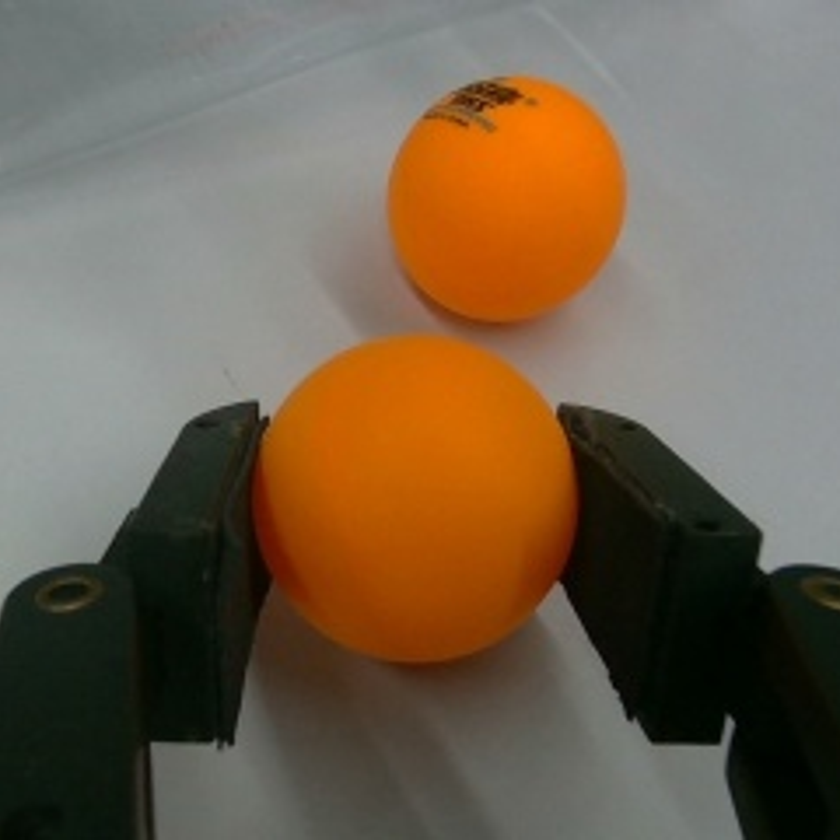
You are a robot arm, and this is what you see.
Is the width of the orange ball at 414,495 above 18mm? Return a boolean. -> true
